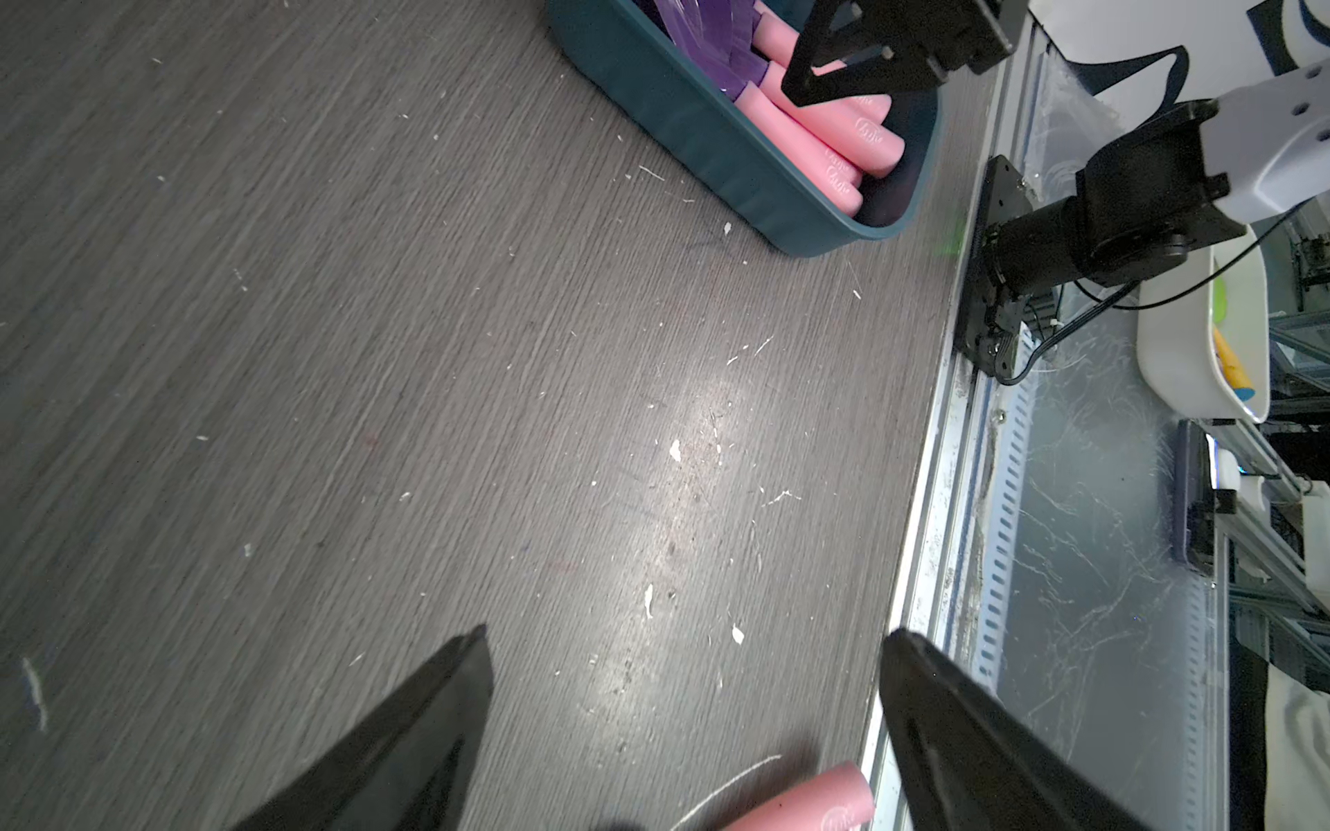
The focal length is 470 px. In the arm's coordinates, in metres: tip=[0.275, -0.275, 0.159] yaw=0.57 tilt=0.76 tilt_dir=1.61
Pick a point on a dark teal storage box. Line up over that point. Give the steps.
Dark teal storage box: pixel (612, 41)
Where the gripper would land: (547, 561)
Offset right in the picture ≈ 0.012 m
Offset up in the picture ≈ 0.234 m
Picture right, in the arm's axes = (cos(yaw), sin(yaw)) = (cos(0.57), sin(0.57)) = (0.842, 0.540)
Picture up, in the arm's axes = (-sin(yaw), cos(yaw)) = (-0.540, 0.842)
Move = offset right × picture right + offset up × picture up = 0.012 × (0.842, 0.540) + 0.234 × (-0.540, 0.842) = (-0.116, 0.204) m
New position = tip + move = (0.275, -0.275) + (-0.116, 0.204) = (0.159, -0.071) m
Distance to move = √((-0.116)² + 0.204²) = 0.235 m
Lined up before moving (within 0.02 m)? 0.235 ≥ 0.02, so no
